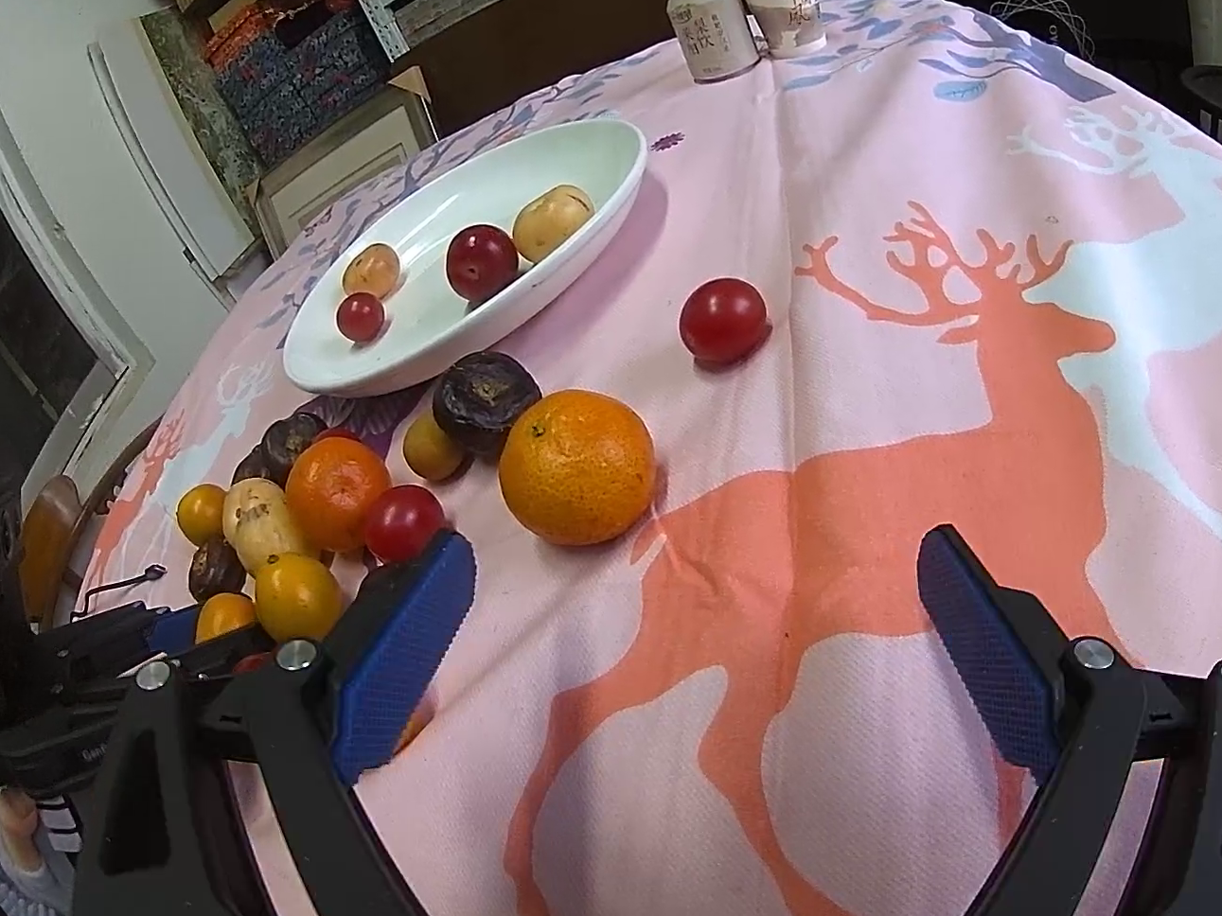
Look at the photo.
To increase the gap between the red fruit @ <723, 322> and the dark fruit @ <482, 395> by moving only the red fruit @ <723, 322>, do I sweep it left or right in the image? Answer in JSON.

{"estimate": "right"}

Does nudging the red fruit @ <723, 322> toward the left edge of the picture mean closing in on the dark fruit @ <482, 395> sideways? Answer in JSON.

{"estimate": "yes"}

